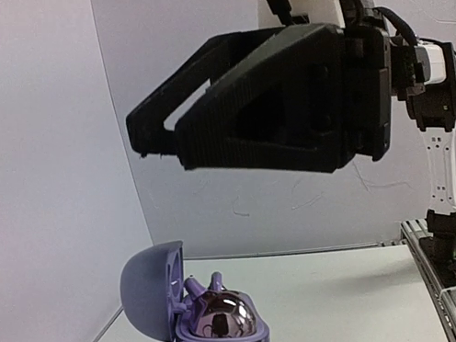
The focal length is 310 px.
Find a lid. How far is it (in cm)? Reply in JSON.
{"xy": [152, 280], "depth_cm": 8.0}
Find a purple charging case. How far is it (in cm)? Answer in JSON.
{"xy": [219, 333], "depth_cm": 7.5}
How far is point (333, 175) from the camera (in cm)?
77.2
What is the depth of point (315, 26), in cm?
11.1
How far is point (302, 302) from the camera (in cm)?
62.2
